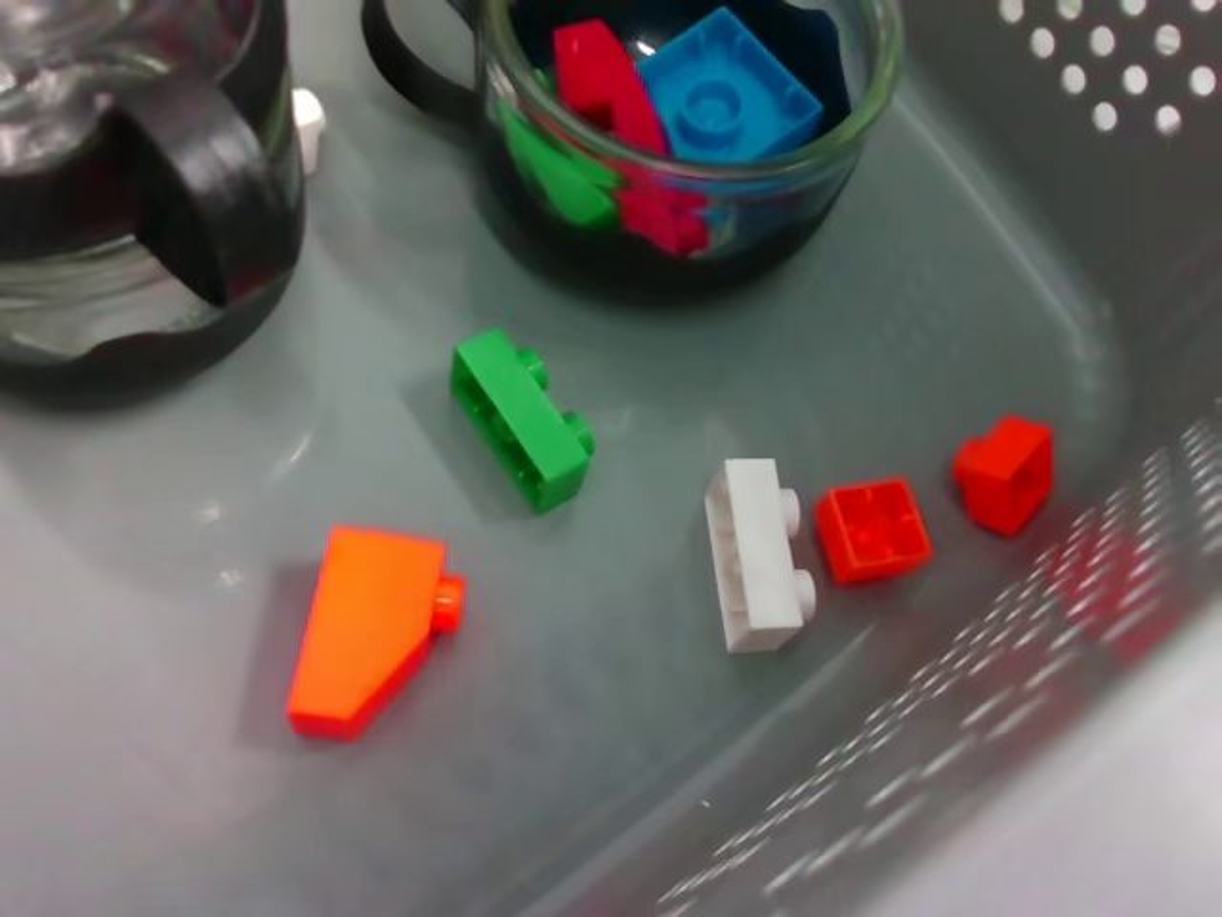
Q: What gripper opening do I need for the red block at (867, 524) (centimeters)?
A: 1.7 centimeters wide.
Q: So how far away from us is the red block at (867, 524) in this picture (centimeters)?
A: The depth is 20.1 centimeters.
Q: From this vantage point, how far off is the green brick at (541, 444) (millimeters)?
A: 192 millimeters.
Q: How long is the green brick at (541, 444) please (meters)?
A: About 0.032 meters.
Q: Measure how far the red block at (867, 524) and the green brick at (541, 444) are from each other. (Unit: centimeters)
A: approx 5.8 centimeters
